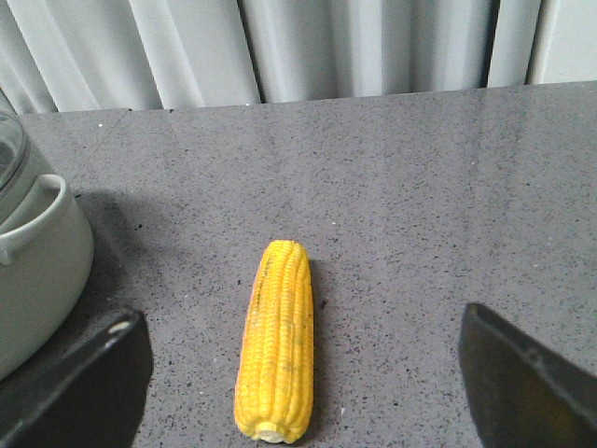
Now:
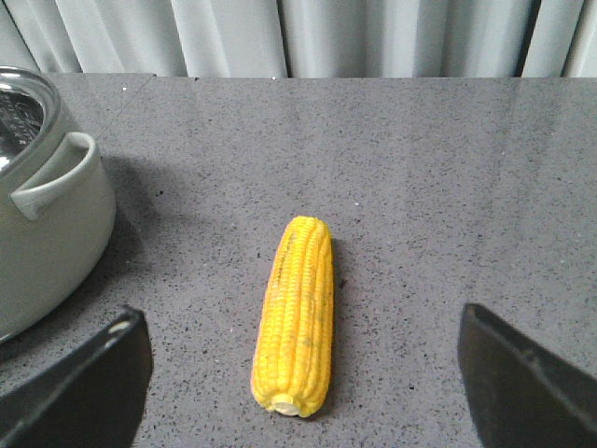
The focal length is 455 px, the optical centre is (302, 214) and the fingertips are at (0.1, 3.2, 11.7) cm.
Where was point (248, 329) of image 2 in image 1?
[231, 358]
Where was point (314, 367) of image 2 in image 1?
[296, 391]
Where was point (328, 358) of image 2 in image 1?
[310, 381]
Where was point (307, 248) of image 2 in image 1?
[284, 272]
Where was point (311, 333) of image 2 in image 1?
[291, 357]
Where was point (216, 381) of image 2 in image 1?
[201, 413]
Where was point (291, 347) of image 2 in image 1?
[271, 374]
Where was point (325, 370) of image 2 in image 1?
[307, 393]
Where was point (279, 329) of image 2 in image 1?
[259, 355]
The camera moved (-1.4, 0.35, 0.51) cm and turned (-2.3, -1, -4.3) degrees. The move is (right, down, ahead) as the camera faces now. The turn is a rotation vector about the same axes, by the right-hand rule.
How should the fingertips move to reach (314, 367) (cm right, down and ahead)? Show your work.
Match in image 1: (296, 391)
Lens distortion: small
Without the rotation = (296, 391) rotated by (2.3, 1, 4.3) degrees = (292, 370)
Parallax in x = 292 - 314 = -22 px
Pixels from centre = 292 - 302 = -10 px
Depth = (focal length × move right - pixels from centre × move ahead) / parallax = (455 × (-1.4) - (-10) × 0.51) / (-22) = (-637 - (-5.1)) / (-22) = -631.9 / (-22) = 28.7 cm
Right of the camera = (x - centre x) × depth / focal length = (314 - 302) × 28.7 / 455 = 0.8 cm
Down from the camera = (y - centre y) × depth / focal length = (367 - 214) × 28.7 / 455 = 9.7 cm
Offset = (right, down, depth) - fingertips = (0.8, 9.7, 28.7) - (0.1, 3.2, 11.7) = (0.7, 6.5, 17.0) cm
Between the fingers? no
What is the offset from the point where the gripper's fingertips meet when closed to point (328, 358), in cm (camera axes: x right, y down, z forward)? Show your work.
Match in image 1: (310, 381)
Lens distortion: small
Without the rotation = (310, 381) rotated by (2.3, 1, 4.3) degrees = (306, 361)
Parallax in x = 306 - 328 = -22 px
Pixels from centre = 306 - 302 = 4 px
Depth = (focal length × move right - pixels from centre × move ahead) / parallax = (455 × (-1.4) - 4 × 0.51) / (-22) = (-637 - 2.04) / (-22) = -639.04 / (-22) = 29.0 cm
Right of the camera = (x - centre x) × depth / focal length = (328 - 302) × 29.0 / 455 = 1.7 cm
Down from the camera = (y - centre y) × depth / focal length = (358 - 214) × 29.0 / 455 = 9.2 cm
Offset = (right, down, depth) - fingertips = (1.7, 9.2, 29.0) - (0.1, 3.2, 11.7) = (1.6, 6.0, 17.3) cm
Between the fingers? no
